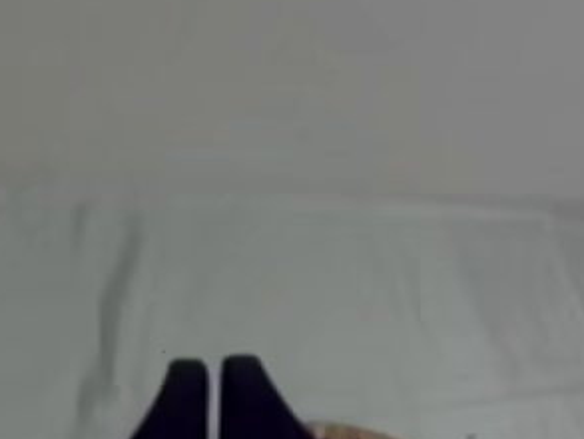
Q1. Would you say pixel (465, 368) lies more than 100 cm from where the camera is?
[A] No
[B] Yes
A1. A

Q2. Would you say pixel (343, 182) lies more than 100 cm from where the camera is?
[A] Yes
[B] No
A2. B

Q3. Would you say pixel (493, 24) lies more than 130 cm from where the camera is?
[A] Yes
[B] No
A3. B

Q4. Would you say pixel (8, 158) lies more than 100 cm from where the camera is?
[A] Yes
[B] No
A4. B

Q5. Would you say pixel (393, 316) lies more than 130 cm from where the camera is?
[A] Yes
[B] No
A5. B

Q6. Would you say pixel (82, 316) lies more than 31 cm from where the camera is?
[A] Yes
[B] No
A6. A

